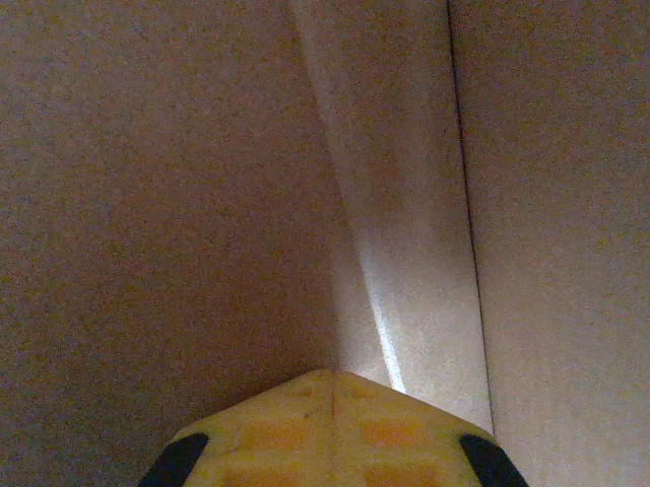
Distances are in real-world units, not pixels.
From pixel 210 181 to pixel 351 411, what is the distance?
0.050m

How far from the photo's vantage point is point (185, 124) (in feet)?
0.235

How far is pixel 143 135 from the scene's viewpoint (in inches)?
2.64

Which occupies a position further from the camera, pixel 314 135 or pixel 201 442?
pixel 314 135

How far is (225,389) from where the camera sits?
8.9 cm

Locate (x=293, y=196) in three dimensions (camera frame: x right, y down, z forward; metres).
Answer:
(-0.007, -0.011, 0.089)

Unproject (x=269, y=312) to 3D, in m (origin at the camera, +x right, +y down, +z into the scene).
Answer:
(-0.012, 0.015, 0.092)

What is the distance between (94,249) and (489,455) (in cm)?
7.0

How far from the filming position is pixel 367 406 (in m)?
0.074

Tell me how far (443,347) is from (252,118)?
0.094 meters

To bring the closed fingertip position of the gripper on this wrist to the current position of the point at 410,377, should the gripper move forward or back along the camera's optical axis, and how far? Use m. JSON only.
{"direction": "forward", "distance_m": 0.030}

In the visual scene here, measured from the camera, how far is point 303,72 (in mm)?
84

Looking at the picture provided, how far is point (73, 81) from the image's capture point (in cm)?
5.8

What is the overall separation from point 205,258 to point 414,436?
0.050 m

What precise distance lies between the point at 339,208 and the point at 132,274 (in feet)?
0.157

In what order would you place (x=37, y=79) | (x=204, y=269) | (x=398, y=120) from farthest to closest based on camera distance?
1. (x=398, y=120)
2. (x=204, y=269)
3. (x=37, y=79)

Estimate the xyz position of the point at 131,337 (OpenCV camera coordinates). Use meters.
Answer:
(-0.035, 0.017, 0.074)

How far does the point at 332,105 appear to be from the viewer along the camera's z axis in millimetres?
90

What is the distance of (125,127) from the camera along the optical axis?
0.212ft

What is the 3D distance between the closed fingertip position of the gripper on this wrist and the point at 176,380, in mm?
34

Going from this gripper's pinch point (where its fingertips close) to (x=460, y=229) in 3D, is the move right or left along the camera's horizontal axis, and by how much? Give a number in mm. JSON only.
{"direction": "right", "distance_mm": 41}

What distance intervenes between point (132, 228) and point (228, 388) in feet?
0.136

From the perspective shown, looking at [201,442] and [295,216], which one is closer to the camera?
[201,442]

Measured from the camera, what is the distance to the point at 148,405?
79 mm

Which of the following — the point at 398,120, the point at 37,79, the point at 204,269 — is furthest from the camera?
the point at 398,120

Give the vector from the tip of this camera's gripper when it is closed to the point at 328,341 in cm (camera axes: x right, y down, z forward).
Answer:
(0.0, -1.0, 0.9)

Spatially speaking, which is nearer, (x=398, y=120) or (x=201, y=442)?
(x=201, y=442)
